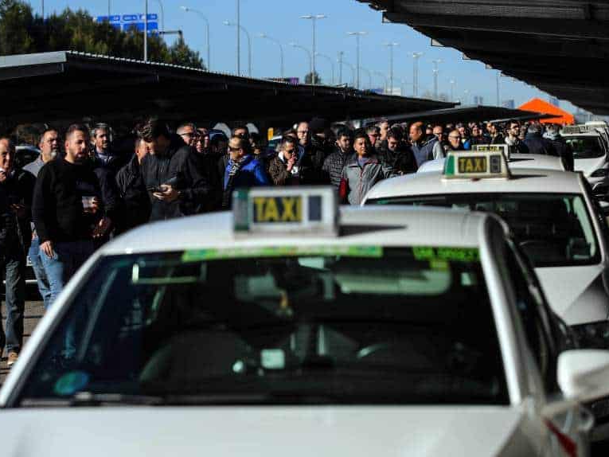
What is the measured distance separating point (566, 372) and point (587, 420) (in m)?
0.47

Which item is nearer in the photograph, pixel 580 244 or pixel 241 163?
pixel 580 244

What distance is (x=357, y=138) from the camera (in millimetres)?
15388

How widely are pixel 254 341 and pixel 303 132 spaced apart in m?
13.1

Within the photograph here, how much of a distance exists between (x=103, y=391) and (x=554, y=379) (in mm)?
1686

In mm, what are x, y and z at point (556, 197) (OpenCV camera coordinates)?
(1660, -208, 9146)

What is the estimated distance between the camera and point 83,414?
3.97 metres

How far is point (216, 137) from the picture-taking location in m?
20.2

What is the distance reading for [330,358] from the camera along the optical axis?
446 centimetres

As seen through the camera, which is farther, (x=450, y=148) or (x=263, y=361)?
(x=450, y=148)

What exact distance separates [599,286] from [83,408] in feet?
15.2

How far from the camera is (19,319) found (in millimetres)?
11139

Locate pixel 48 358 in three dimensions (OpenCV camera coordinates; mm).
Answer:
(-807, 410, 4349)

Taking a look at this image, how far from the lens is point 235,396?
408 centimetres

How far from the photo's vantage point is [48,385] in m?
4.29

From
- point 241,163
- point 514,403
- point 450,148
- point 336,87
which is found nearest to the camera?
point 514,403

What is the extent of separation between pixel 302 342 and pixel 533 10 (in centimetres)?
2271

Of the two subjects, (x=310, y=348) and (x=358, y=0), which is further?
(x=358, y=0)

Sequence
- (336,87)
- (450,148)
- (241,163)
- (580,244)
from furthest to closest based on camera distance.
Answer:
(336,87)
(450,148)
(241,163)
(580,244)

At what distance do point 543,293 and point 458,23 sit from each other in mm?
23377

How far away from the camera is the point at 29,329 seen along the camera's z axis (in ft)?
43.5

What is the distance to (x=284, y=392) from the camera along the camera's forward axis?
4136 mm

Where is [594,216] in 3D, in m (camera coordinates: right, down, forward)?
(1.85, -0.08, 8.84)
